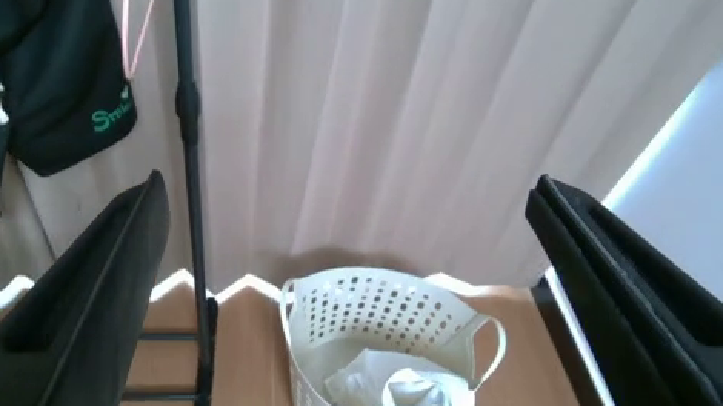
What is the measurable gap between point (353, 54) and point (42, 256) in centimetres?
97.5

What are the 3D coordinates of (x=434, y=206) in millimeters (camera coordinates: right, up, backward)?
(182, -11, -1286)

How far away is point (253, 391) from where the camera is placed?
1.227m

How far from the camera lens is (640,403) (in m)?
0.124

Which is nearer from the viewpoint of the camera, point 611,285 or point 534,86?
point 611,285

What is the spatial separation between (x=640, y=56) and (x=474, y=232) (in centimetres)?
57.0

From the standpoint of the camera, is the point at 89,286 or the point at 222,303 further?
the point at 222,303

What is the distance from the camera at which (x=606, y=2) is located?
0.916 meters

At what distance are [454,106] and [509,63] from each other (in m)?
0.131

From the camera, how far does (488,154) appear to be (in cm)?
116.5

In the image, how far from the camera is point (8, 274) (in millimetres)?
1244

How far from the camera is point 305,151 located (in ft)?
3.558

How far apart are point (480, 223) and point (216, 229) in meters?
0.703

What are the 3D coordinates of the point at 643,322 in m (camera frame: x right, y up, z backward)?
(0.068, -0.029, -0.124)

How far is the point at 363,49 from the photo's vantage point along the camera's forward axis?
904mm

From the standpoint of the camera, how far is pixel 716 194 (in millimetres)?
1092

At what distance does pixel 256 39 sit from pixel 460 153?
0.530m

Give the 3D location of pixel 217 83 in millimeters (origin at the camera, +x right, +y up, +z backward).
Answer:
(-274, 225, -917)

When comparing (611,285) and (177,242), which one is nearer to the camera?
(611,285)

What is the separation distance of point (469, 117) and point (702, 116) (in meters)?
0.500

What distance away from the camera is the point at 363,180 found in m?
1.183
